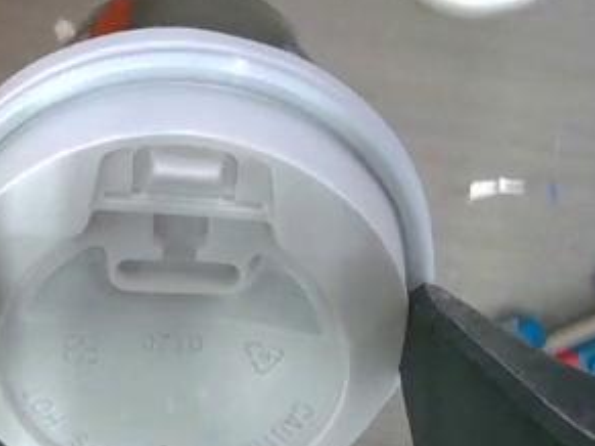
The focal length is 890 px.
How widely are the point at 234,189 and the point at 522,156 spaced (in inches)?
14.09

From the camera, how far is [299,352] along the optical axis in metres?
0.139

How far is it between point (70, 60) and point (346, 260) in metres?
0.051

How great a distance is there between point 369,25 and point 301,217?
0.339 metres

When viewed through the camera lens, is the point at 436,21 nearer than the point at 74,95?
No

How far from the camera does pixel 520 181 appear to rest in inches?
18.26

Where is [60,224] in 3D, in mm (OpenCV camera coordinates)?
(-34, 0, 125)

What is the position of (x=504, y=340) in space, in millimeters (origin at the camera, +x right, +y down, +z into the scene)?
(26, 15, 118)

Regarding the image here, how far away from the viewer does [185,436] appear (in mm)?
146

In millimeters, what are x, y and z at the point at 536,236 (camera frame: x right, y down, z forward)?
(120, 6, 467)

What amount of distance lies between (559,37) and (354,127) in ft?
1.153

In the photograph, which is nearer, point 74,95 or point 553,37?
point 74,95

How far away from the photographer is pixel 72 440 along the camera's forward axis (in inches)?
5.70

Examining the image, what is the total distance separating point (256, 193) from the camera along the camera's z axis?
12.8cm

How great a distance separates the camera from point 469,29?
45.5 cm

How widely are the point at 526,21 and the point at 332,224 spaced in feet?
1.173

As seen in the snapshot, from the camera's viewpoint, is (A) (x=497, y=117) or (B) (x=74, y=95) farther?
(A) (x=497, y=117)

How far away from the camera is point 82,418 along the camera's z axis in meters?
0.143

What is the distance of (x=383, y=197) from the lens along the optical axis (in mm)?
138

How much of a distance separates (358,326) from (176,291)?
29 mm

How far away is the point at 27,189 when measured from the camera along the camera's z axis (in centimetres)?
12.2
